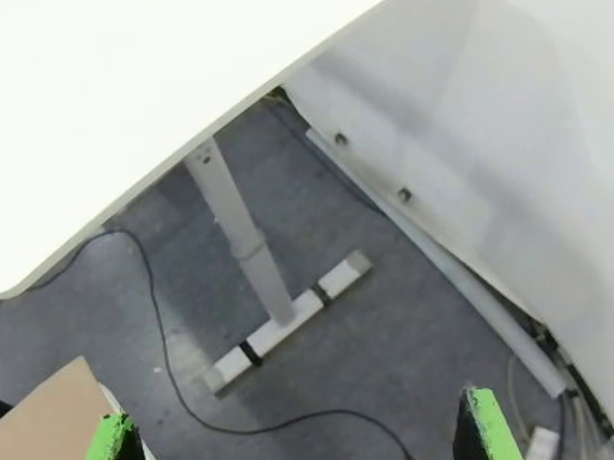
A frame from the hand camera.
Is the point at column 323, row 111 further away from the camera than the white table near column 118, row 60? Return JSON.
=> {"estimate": true}
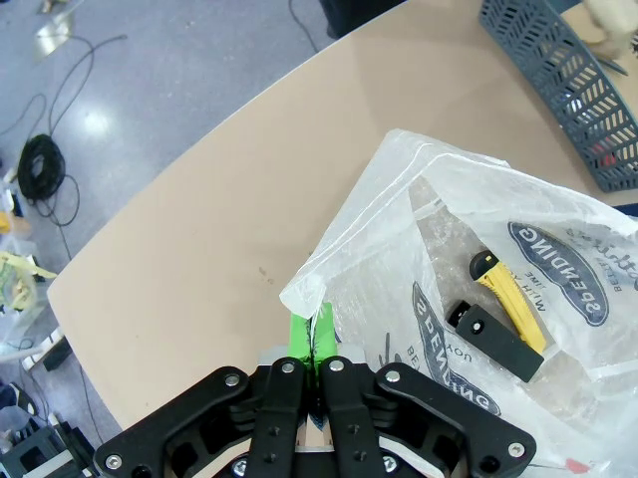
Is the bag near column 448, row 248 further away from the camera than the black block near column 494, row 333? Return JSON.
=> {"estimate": true}
